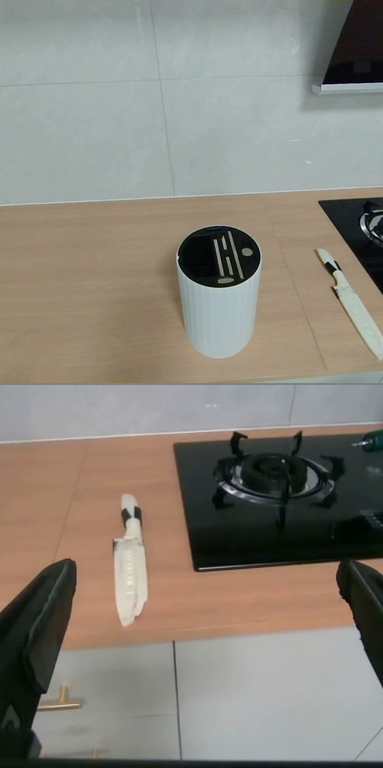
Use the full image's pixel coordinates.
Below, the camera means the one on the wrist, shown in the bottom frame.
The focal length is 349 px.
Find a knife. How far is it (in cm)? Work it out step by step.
Location: (129, 577)
Edges: (114, 560), (144, 558)
Size in the image = √((144 − 114)² + (560 − 558)²) = 30 px
Physical size ≈ 3.8 cm
Distance from the camera = focal length × physical size / size in the image = 349 × 3.8 / 30 = 44.2 cm
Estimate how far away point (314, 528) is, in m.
0.487
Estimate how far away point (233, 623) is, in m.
0.377
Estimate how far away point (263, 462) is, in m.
0.606
